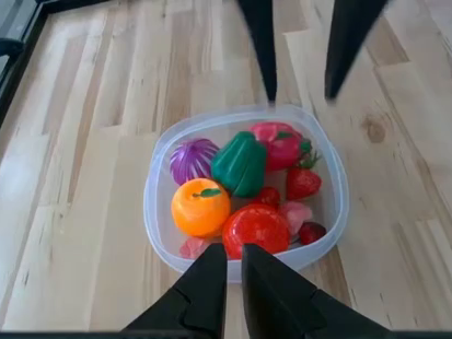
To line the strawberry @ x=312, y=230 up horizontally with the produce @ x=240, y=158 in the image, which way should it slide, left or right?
left
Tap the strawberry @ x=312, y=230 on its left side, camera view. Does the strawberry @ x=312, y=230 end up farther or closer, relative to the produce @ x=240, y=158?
farther
